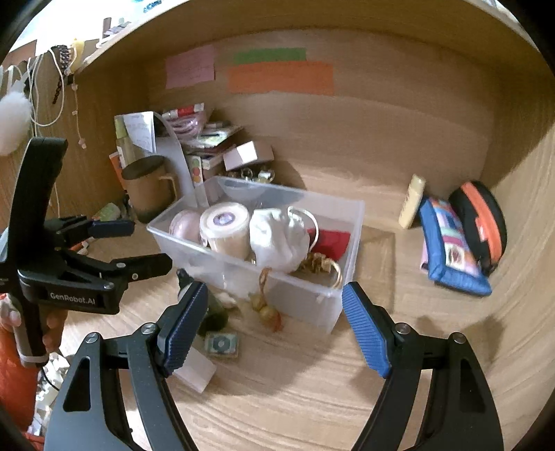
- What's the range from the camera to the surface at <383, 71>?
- 247 mm
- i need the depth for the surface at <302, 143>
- 386 mm
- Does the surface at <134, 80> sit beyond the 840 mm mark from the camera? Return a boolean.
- false
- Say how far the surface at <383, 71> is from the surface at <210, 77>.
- 338 mm
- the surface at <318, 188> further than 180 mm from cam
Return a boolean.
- true
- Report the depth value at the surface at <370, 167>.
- 362 mm
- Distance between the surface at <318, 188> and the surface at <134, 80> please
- 540 mm
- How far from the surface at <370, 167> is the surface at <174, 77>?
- 481 mm
